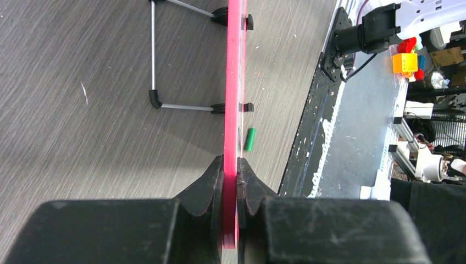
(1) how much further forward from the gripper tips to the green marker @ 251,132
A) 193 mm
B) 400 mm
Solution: A)
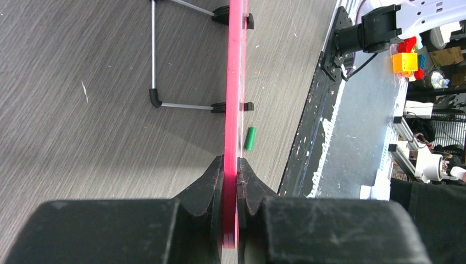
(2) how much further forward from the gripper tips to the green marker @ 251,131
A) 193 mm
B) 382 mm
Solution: A)
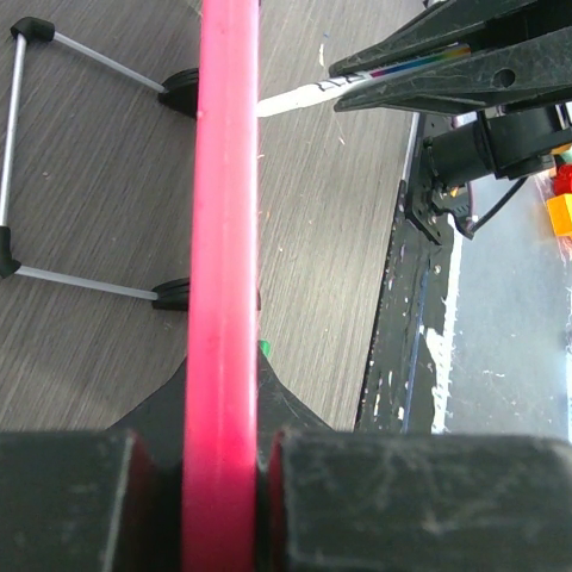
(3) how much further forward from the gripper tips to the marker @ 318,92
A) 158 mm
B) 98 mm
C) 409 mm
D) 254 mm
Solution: A)
